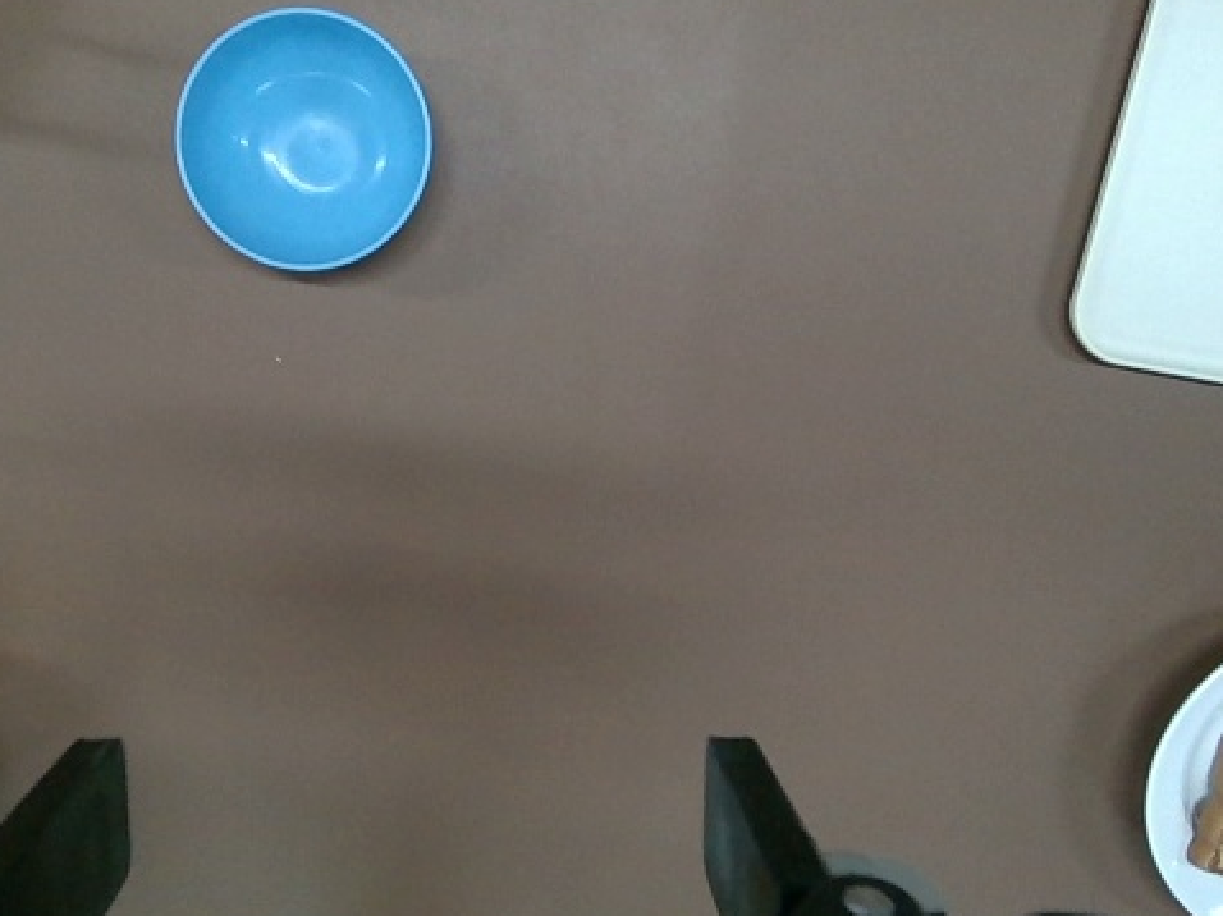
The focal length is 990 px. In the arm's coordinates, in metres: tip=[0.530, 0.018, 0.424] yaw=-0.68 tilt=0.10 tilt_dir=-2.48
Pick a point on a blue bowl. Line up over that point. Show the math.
Blue bowl: pixel (305, 134)
Going straight down, the gripper lands at: (481, 359)
Gap right in the image ≈ -0.094 m
Gap up in the image ≈ 0.129 m
Image right, in the arm's axes = (cos(yaw), sin(yaw)) = (cos(-0.68), sin(-0.68)) = (0.778, -0.629)
Image up, in the arm's axes = (-sin(yaw), cos(yaw)) = (0.629, 0.778)
Move = gap right · image right + gap up · image up = -0.094 · (0.778, -0.629) + 0.129 · (0.629, 0.778) = (0.008, 0.159) m
Target = tip + move = (0.530, 0.018) + (0.008, 0.159) = (0.538, 0.177) m
Length of the move = √(0.008² + 0.159²) = 0.159 m
Lined up to begin with (within 0.02 m)? 0.159 ≥ 0.02, so no
